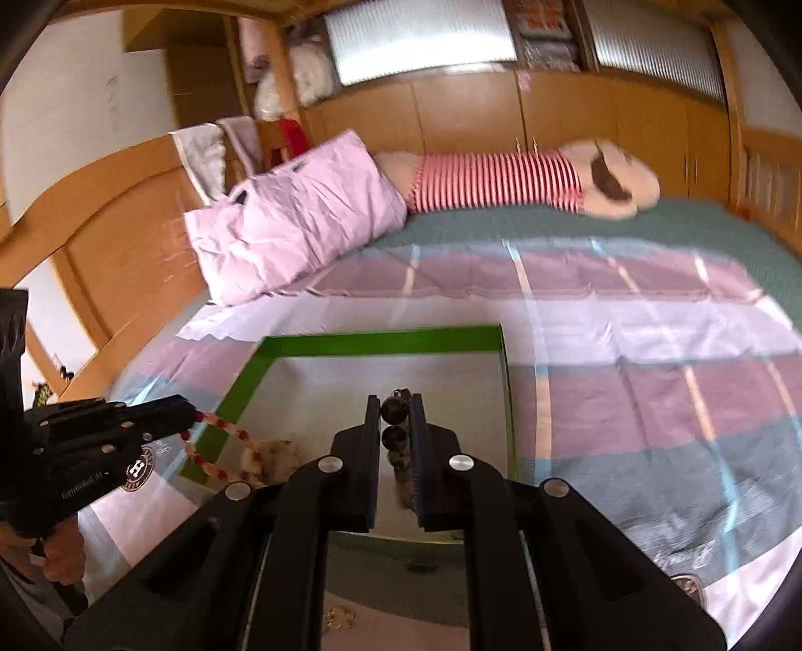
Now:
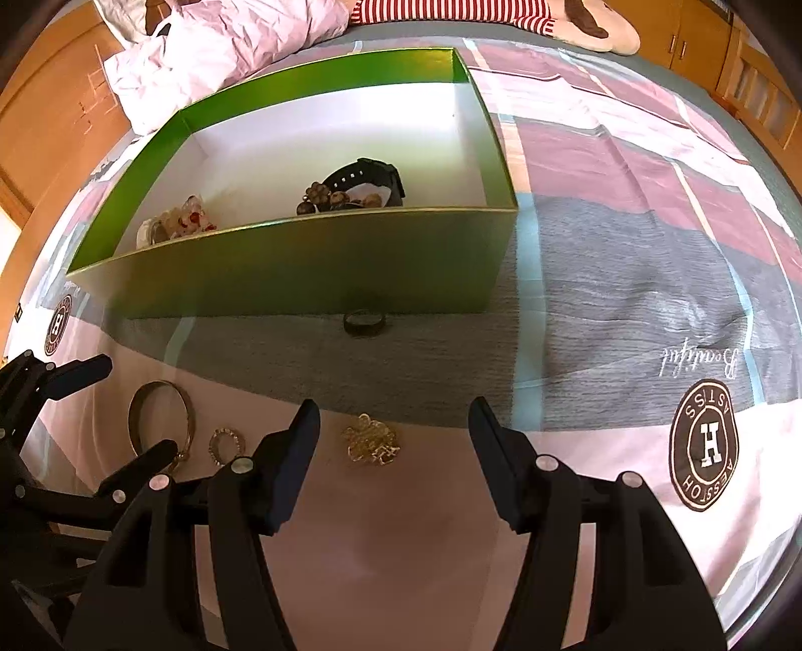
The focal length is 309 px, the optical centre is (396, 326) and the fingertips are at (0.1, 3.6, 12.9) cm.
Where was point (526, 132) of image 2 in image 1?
[556, 386]
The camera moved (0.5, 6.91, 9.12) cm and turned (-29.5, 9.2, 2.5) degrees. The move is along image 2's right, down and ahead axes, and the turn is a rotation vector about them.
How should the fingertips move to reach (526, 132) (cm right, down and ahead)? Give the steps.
Match in image 1: (556, 386)
Lens distortion: too large to triangulate
Depth: about 21.3 cm
Right of the camera: about 11.3 cm
Down from the camera: about -16.9 cm
From the fingertips = (right, down, depth) - fingertips = (11.3, -16.9, 21.3) - (0.1, 3.6, 12.9) = (11.2, -20.5, 8.4) cm
If I closed now, would that point be between the fingertips? no
